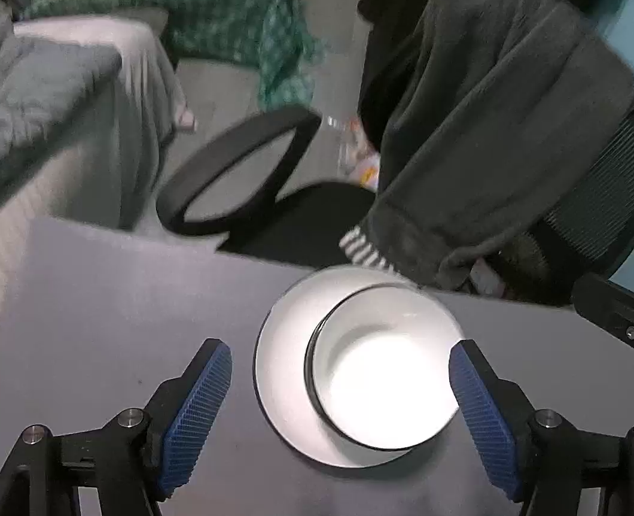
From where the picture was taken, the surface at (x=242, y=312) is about 333 mm away.
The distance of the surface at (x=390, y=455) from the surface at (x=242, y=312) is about 180 mm.
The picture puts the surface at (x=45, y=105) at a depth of 553 mm.
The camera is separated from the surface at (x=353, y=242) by 602 mm.
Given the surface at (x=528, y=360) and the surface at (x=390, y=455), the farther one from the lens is the surface at (x=528, y=360).
